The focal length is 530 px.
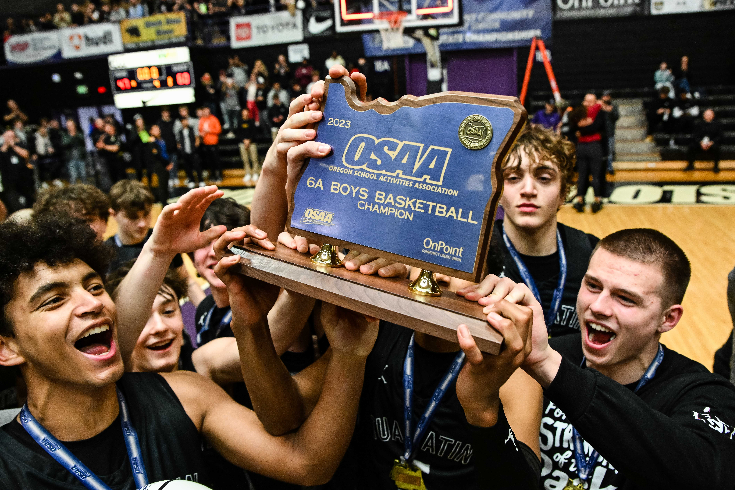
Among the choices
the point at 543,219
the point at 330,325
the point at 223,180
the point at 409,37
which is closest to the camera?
the point at 330,325

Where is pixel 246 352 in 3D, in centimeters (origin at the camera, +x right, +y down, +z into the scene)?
(-37, 33, 162)

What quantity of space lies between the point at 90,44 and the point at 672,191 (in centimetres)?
1578

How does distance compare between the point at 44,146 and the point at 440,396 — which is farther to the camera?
the point at 44,146

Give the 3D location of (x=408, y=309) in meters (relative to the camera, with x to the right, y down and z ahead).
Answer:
(0.10, 0.16, 1.31)

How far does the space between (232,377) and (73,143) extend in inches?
567

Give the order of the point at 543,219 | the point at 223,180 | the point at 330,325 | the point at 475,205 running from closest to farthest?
1. the point at 475,205
2. the point at 330,325
3. the point at 543,219
4. the point at 223,180

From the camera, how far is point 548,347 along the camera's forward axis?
4.62 ft

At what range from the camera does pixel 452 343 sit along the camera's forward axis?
72.0 inches

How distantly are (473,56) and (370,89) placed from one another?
4.54m

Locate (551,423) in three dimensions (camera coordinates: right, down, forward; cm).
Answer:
(66, 64, 189)

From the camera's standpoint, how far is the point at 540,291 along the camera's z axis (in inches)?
105

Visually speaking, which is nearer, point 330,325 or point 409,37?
point 330,325

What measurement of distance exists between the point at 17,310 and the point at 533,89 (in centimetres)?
1481

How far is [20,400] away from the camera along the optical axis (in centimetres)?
231

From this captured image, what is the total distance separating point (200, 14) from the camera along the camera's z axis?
15719 mm

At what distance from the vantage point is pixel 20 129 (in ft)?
44.8

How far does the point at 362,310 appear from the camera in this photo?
1.36m

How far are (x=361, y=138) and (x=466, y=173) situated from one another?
356 millimetres

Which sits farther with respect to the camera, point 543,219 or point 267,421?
point 543,219

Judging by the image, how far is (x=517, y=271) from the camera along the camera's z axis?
2684 mm

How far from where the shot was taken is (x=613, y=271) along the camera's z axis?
183 centimetres

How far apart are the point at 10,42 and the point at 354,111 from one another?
1927 cm
